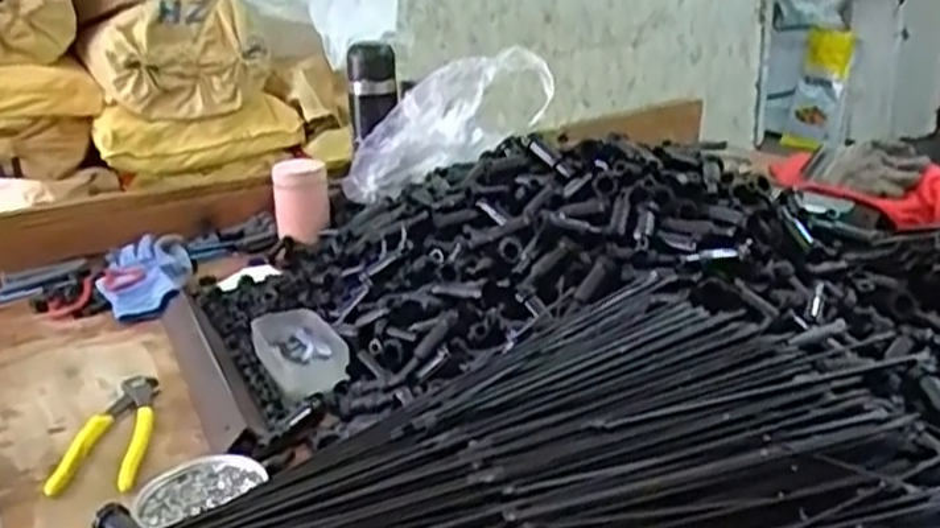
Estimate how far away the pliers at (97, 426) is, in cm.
75.6
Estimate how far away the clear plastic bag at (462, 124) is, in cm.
111.0
